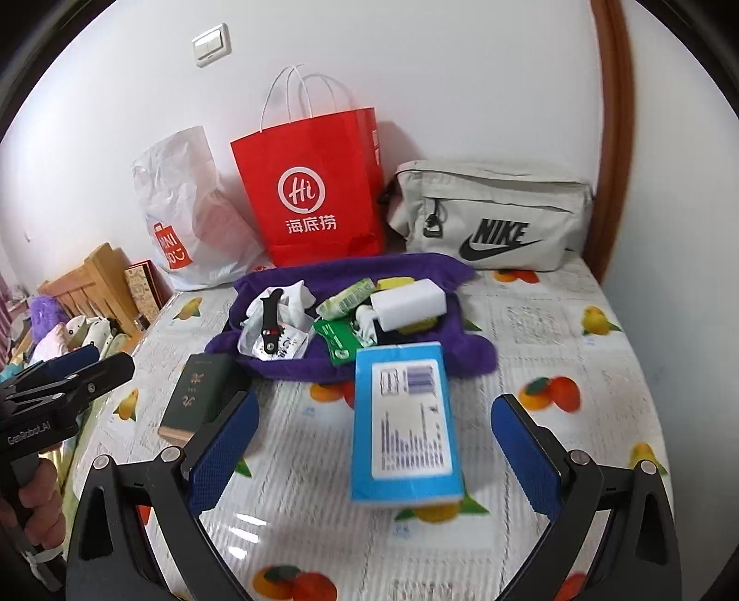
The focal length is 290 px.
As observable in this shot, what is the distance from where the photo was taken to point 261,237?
547 mm

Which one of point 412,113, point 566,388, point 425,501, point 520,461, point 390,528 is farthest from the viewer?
point 412,113

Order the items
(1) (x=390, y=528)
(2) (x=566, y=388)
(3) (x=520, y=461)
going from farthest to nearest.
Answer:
1. (2) (x=566, y=388)
2. (1) (x=390, y=528)
3. (3) (x=520, y=461)

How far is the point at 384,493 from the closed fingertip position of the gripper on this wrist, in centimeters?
11.7

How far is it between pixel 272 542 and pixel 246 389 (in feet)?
0.648

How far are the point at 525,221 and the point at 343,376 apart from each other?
35.7 centimetres

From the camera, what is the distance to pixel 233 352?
36.9 centimetres

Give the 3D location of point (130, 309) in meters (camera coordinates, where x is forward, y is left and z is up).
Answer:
(0.753, 0.896, 0.018)

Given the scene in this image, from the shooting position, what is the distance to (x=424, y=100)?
403 millimetres

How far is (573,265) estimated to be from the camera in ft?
1.481

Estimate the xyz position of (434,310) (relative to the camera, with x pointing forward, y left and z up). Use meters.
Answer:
(0.328, -0.068, 0.004)

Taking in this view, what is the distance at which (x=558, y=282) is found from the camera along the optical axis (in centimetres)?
42.1

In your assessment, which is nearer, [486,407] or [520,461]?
[520,461]

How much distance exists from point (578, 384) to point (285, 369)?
0.361m

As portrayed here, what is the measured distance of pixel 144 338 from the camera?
0.448m

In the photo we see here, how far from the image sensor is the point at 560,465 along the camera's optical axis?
6.1cm

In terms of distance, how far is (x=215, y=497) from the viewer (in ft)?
0.218

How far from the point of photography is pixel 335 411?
0.307 m

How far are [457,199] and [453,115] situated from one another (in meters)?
0.189

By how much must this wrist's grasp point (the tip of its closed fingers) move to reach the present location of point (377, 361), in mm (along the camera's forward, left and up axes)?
(149, 0, -10)

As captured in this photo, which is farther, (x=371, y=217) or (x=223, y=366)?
(x=371, y=217)

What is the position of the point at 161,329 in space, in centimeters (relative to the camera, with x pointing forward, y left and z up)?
(46.0, 43.7, -3.2)

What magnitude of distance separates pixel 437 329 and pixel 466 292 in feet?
0.373

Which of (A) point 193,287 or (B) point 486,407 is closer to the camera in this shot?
(B) point 486,407

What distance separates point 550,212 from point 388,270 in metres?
0.293

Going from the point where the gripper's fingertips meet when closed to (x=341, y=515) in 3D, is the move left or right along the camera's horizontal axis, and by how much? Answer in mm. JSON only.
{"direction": "left", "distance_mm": 34}

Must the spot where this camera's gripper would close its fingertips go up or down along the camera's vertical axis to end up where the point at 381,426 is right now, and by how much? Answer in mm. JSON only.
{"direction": "down", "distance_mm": 58}
